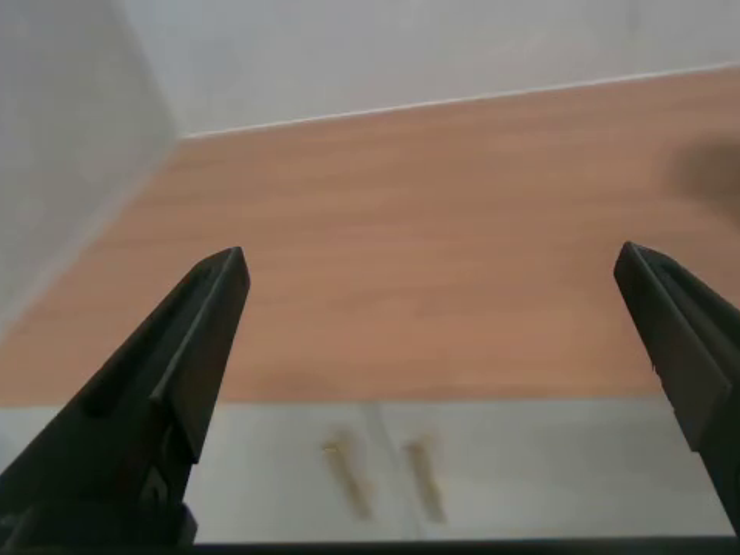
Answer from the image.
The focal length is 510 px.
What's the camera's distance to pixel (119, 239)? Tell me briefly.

Pixel (119, 239) appears at a camera distance of 67.6 cm.

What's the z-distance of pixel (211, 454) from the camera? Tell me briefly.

Along the camera's viewing axis, pixel (211, 454) is 49.6 cm out.

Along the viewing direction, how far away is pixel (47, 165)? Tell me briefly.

Pixel (47, 165) is at a depth of 69.2 cm.

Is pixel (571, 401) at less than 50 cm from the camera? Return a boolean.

True

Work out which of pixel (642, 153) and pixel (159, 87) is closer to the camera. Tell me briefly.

Between pixel (159, 87) and pixel (642, 153), the nearer to the camera turns out to be pixel (642, 153).

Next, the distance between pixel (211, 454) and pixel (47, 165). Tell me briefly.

A straight line from pixel (211, 454) to pixel (47, 165) would be 47.1 cm long.

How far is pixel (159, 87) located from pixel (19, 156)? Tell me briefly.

Measured point to point, pixel (159, 87) and pixel (19, 156) are 31.4 cm apart.

